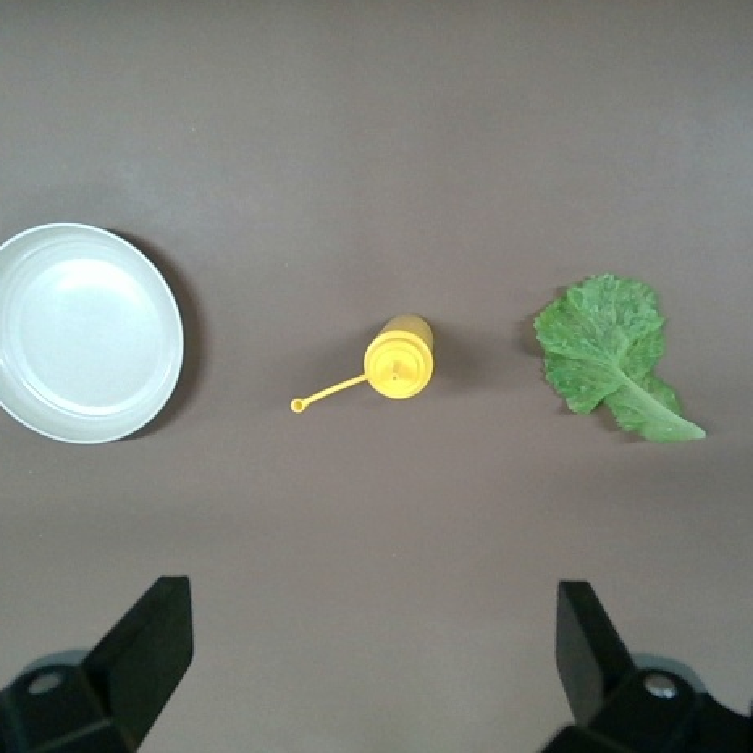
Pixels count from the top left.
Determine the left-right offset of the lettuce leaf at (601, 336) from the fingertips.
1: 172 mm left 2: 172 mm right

2

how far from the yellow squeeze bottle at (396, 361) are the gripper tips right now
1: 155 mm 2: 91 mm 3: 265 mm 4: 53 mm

3

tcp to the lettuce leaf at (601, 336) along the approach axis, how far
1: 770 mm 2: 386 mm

2

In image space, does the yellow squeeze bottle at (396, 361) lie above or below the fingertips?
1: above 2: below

1

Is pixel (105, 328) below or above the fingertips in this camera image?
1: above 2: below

1

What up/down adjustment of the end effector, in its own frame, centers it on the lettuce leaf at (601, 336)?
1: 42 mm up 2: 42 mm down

1

